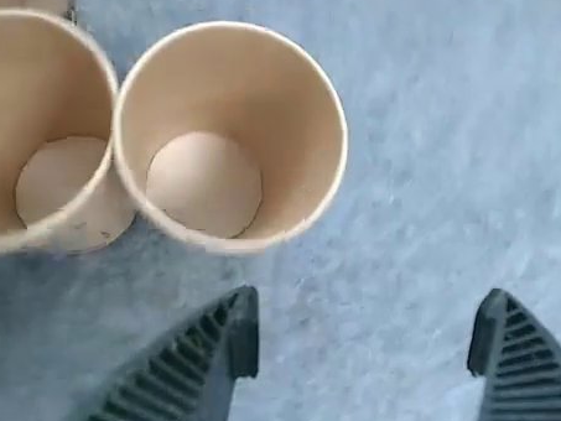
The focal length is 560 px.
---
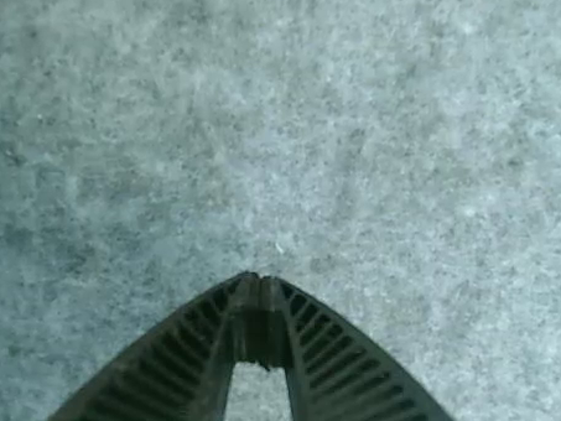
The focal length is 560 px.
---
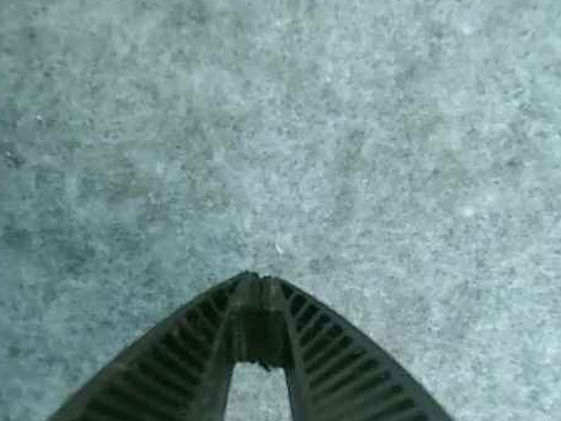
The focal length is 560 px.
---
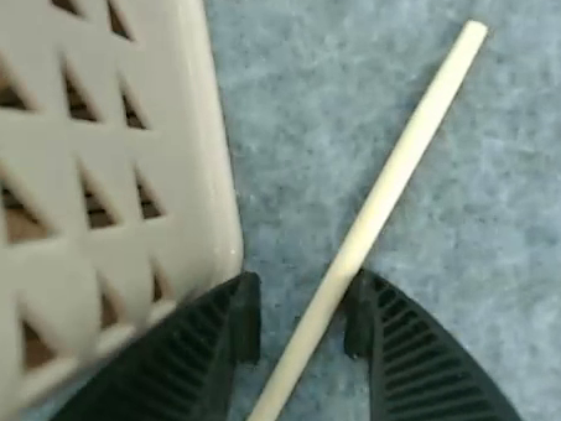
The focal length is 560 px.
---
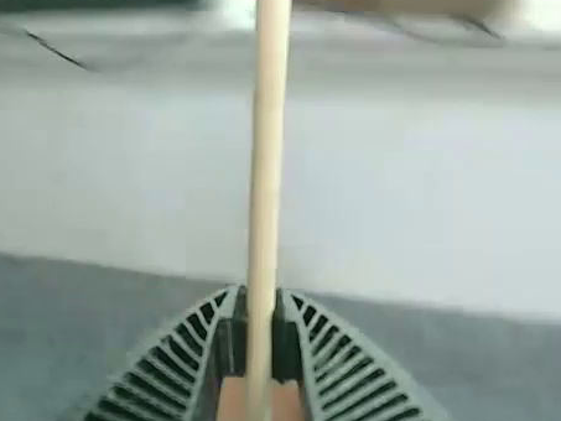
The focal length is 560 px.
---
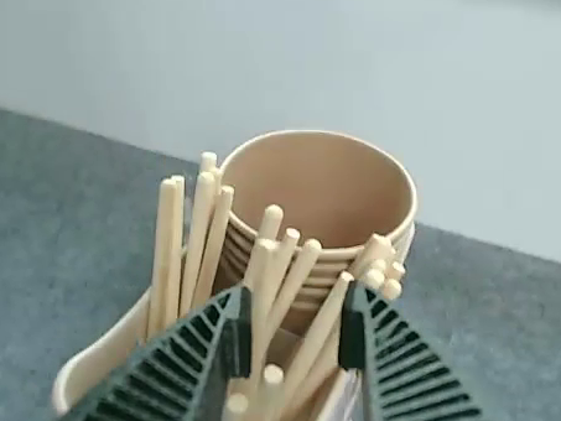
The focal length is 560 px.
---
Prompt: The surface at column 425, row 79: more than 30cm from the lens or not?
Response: Yes

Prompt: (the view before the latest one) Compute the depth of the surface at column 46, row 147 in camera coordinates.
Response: 58.2cm

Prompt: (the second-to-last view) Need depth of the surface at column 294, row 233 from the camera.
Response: 52.7cm

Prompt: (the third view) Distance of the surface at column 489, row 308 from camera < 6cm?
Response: No

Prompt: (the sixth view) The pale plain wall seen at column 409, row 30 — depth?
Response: 40.1cm

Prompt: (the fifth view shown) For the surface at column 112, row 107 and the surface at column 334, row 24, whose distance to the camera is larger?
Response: The surface at column 112, row 107

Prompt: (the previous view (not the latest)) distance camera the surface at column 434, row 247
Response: 49.5cm

